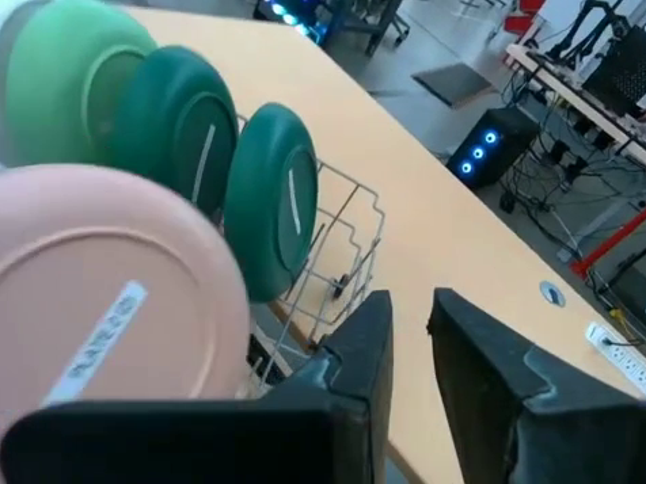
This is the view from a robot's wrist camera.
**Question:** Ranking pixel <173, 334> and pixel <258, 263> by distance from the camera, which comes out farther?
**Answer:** pixel <258, 263>

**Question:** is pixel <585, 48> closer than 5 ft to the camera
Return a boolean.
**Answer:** False

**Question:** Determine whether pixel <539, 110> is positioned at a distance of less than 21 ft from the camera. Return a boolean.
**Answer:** True

